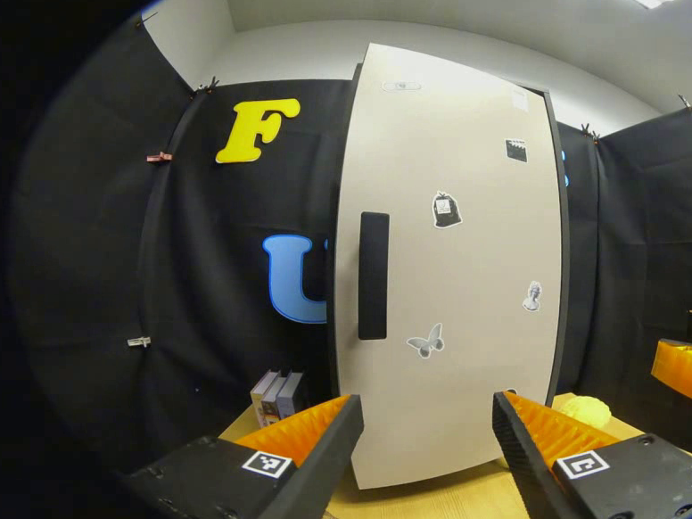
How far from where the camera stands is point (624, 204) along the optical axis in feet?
2.56

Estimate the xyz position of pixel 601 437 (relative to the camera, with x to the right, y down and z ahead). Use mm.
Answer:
(91, 83, 55)

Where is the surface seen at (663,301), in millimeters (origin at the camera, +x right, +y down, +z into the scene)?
(1145, 188, 545)

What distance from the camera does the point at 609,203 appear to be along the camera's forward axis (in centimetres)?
86.7

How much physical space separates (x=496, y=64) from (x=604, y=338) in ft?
5.41

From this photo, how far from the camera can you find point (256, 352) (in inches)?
34.04

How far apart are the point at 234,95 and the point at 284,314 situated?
1.02 metres

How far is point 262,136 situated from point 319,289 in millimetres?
657

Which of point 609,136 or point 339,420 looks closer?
point 339,420

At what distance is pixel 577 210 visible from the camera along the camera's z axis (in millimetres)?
924

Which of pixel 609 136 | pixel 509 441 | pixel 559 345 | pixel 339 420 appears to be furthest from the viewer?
pixel 609 136

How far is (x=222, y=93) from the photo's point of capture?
97.7 centimetres

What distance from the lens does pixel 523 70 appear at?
98.9 centimetres

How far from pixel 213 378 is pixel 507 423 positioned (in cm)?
104.0

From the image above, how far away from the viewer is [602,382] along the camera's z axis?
2.461 ft

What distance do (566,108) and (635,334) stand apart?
1326 mm

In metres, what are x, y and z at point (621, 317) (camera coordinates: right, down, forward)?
(1.107, 0.283, 0.743)

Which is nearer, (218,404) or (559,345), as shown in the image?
(559,345)

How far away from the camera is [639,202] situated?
2.266 ft

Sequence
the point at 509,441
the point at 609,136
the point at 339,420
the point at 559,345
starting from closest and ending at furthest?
the point at 509,441, the point at 339,420, the point at 559,345, the point at 609,136

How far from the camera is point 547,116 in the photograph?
370 mm

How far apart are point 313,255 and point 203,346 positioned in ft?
1.79

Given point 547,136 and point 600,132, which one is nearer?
point 547,136
